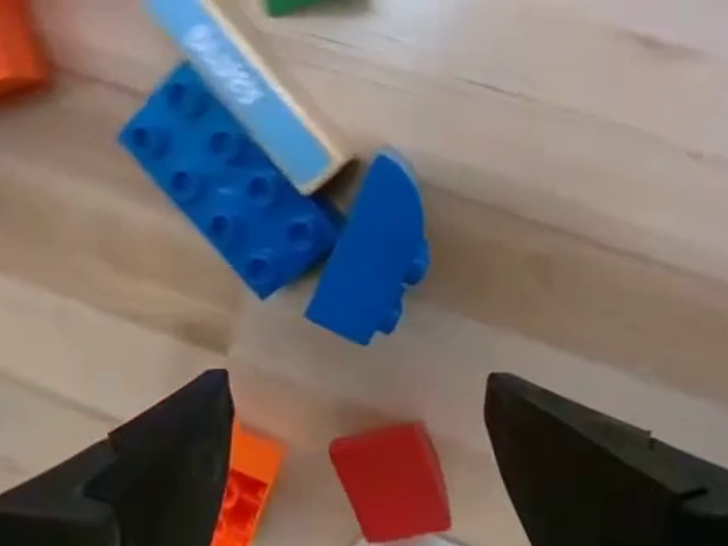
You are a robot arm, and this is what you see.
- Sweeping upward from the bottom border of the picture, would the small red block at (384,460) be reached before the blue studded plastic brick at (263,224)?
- yes
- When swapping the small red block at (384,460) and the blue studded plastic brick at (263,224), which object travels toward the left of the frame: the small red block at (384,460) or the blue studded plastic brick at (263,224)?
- the small red block
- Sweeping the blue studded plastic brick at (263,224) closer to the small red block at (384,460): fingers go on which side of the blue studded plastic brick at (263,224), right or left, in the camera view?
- left
